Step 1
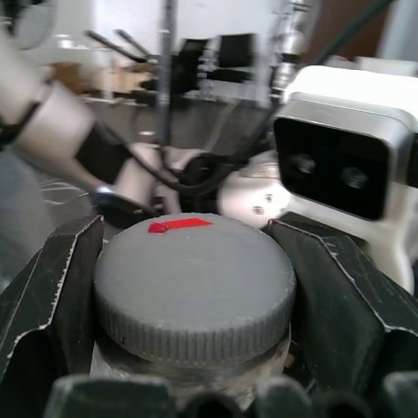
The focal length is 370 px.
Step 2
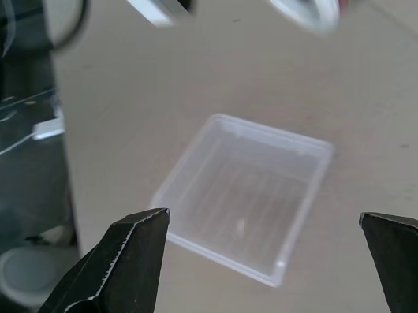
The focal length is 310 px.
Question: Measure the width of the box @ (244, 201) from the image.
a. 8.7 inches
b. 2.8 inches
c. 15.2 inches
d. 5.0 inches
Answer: d

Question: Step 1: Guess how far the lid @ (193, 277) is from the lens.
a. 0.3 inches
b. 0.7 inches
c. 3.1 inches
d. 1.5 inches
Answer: c

